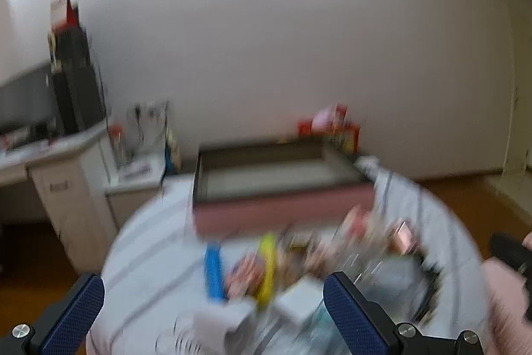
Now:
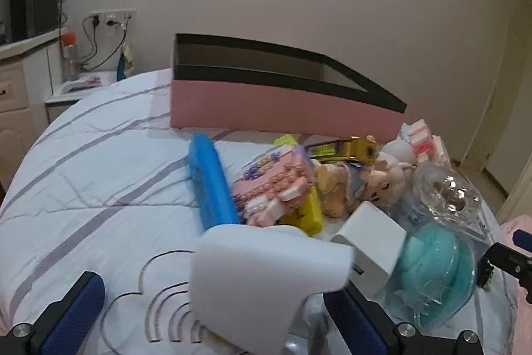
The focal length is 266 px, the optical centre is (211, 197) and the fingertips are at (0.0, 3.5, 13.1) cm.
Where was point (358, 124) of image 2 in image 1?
[333, 206]
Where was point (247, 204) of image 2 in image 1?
[230, 287]
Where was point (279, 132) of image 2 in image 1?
[271, 225]
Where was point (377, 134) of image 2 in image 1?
[354, 208]
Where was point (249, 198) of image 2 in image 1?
[230, 284]
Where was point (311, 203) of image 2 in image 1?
[264, 284]
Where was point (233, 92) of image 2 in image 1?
[232, 209]
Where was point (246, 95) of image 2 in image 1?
[241, 209]
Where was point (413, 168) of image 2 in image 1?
[344, 249]
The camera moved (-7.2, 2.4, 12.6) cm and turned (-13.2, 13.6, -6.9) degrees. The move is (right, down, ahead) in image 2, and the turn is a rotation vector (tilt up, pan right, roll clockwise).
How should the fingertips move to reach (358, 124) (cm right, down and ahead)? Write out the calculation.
Match in image 1: (333, 206)
Lens distortion: too large to triangulate
Depth ≈ 25.3 cm
Right of the camera ≈ 16.2 cm
Down from the camera ≈ -8.0 cm
From the fingertips = (right, down, depth) − fingertips = (16.2, -8.0, 25.3) − (0.0, 3.5, 13.1) = (16.2, -11.5, 12.2) cm
Is that point where the fingertips would close? no
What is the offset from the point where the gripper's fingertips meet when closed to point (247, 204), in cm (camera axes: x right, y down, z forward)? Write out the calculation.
Match in image 1: (230, 287)
Lens distortion: small
With the camera's turn undone = (230, 287) rotated by (13.2, -13.6, 6.9) degrees = (160, 221)
Shift in x = 160 − 247 = -87 px
Pixels from centre = 160 − 211 = -51 px
Depth = (focal length × move right − pixels from centre × move ahead) / shift = (266 × (-7.2) − (-51) × 12.6) / (-87) = (-1915.2 − (-642.6)) / (-87) = -1272.6 / (-87) = 14.6 cm
Right of the camera = (x − centre x) × depth / focal length = (247 − 211) × 14.6 / 266 = 2.0 cm
Down from the camera = (y − centre y) × depth / focal length = (204 − 197) × 14.6 / 266 = 0.4 cm
From the fingertips = (right, down, depth) − fingertips = (2.0, 0.4, 14.6) − (0.0, 3.5, 13.1) = (2.0, -3.1, 1.5) cm
Is that point where the fingertips would close? no
